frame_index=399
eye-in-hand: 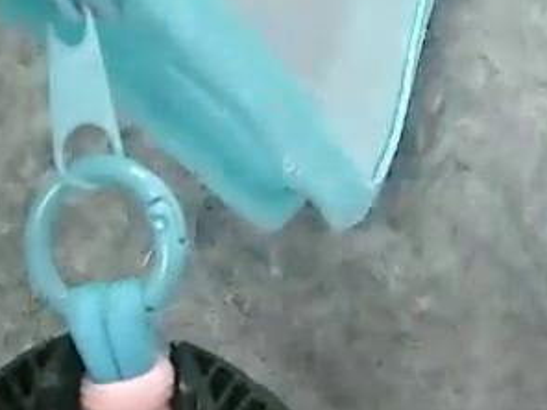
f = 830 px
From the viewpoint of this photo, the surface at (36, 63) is 0.21 m away.
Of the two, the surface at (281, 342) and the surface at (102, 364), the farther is the surface at (281, 342).
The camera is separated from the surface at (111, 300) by 0.12 m.
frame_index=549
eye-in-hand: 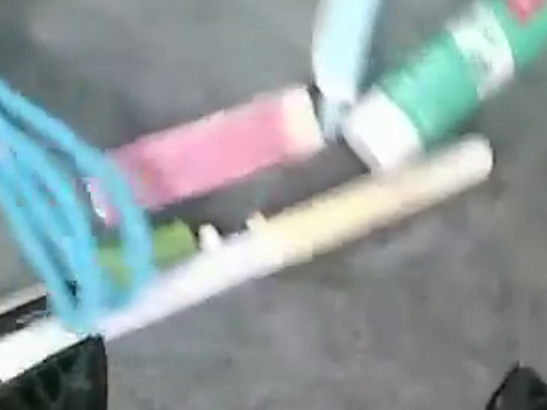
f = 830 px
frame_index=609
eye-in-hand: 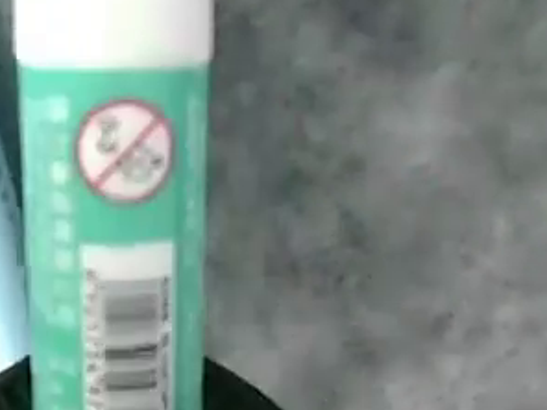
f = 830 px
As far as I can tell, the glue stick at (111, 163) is 0.09 m from the camera.
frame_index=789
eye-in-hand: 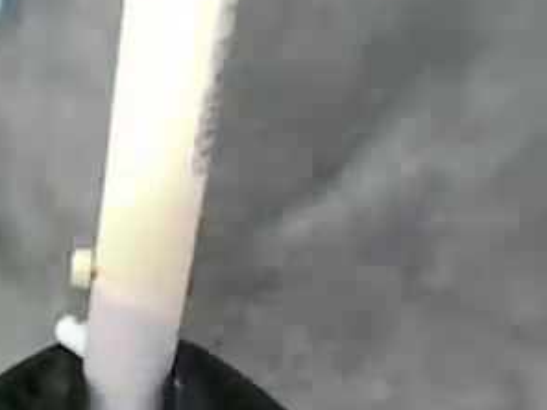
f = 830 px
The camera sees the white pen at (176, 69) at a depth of 0.10 m.
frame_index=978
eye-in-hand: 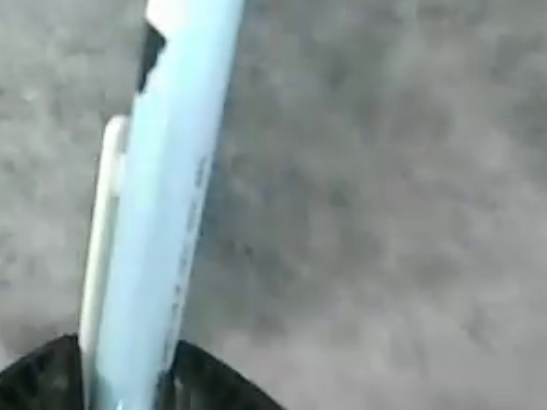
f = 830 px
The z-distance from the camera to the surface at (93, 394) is 0.12 m.
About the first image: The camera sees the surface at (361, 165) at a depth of 0.21 m.
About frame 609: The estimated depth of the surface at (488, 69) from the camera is 0.11 m.
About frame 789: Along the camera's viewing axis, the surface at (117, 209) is 0.11 m out.
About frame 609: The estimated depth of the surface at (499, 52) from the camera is 0.11 m.
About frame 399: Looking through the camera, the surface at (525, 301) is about 0.23 m away.
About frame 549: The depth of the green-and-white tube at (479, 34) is 0.22 m.
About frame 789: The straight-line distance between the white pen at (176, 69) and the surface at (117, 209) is 0.02 m.
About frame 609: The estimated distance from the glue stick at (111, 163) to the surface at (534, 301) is 0.07 m.
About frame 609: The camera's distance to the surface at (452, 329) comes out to 0.13 m.
